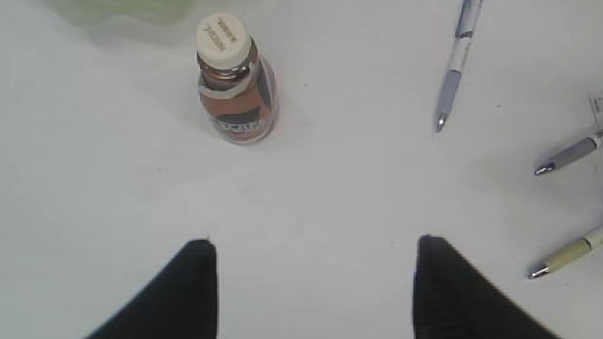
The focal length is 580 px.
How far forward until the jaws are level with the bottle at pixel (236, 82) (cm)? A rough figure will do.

approximately 26 centimeters

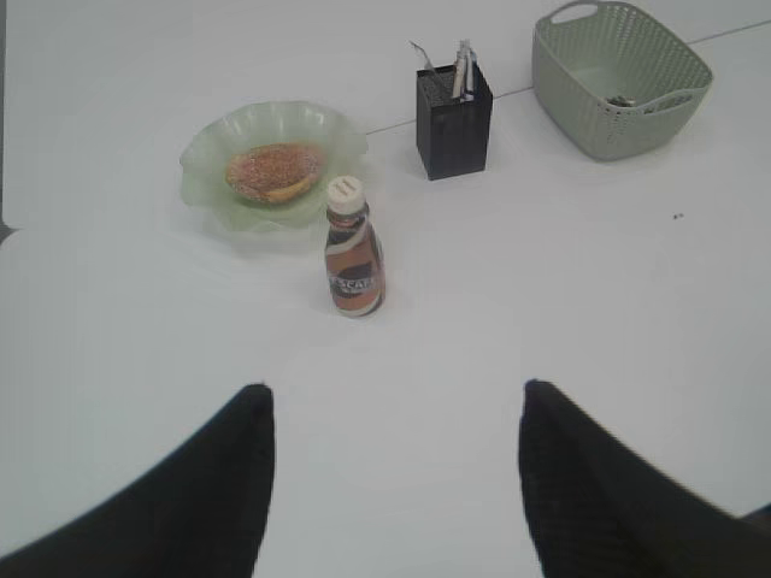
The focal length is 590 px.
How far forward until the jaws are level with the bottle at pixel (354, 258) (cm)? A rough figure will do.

approximately 40 centimeters

